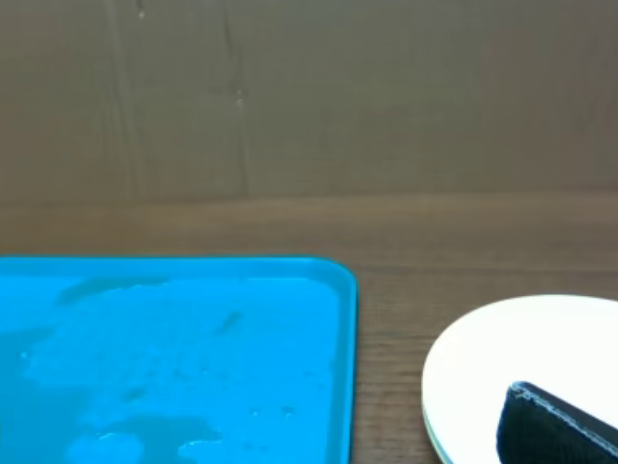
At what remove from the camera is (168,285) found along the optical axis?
0.477 meters

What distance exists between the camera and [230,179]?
0.642 meters

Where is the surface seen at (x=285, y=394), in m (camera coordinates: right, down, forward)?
(-0.017, 0.106, 0.348)

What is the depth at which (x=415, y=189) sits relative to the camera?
2.038 feet

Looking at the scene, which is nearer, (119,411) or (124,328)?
(119,411)

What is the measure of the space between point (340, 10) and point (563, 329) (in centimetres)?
36.6

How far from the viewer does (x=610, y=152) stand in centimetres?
57.8

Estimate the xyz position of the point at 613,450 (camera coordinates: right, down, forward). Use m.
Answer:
(0.039, 0.028, 0.073)

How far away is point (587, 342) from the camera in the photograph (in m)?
0.359

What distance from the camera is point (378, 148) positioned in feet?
1.984

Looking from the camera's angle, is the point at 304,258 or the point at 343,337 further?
the point at 304,258

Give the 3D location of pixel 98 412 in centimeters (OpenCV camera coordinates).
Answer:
(-14.0, 12.0, 33.9)

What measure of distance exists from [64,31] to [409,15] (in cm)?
39.0

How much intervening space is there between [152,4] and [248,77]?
0.133m

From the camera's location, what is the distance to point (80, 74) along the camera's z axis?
603 millimetres

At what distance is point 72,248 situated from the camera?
55.9 centimetres

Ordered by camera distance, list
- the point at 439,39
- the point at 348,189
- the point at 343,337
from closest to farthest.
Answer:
the point at 343,337 → the point at 439,39 → the point at 348,189

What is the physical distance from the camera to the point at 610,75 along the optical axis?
0.546 m

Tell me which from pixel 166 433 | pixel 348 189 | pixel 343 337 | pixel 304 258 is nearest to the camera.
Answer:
pixel 166 433

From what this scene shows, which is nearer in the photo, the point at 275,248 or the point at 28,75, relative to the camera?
the point at 275,248

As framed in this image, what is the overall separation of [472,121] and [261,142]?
0.232m

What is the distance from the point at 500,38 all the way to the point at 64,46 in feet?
1.580

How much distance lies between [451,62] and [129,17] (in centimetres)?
35.4
